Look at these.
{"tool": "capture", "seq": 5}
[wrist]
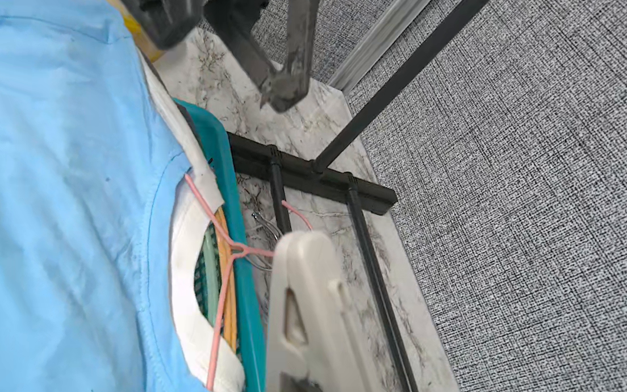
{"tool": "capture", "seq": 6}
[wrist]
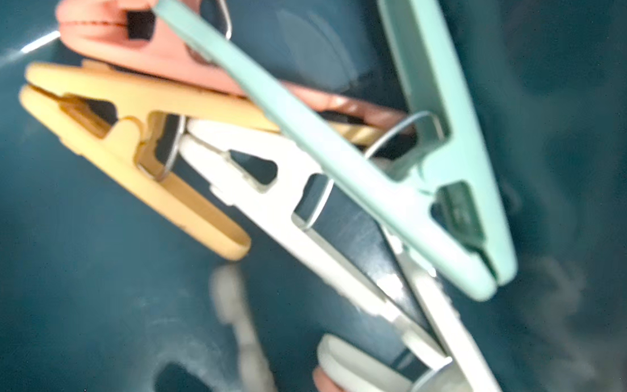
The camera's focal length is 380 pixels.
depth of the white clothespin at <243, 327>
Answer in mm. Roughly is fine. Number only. 97
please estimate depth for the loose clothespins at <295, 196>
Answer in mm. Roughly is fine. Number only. 82
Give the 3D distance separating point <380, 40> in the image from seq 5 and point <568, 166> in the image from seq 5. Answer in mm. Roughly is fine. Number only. 460
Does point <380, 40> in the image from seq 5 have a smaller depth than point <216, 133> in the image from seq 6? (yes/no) no
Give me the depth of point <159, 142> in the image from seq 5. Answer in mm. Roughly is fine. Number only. 296
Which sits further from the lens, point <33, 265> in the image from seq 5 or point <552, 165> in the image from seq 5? point <552, 165> in the image from seq 5
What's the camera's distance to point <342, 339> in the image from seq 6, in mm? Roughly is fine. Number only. 100
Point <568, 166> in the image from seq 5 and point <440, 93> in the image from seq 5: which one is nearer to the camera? point <568, 166> in the image from seq 5
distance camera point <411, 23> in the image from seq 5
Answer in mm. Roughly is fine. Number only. 857
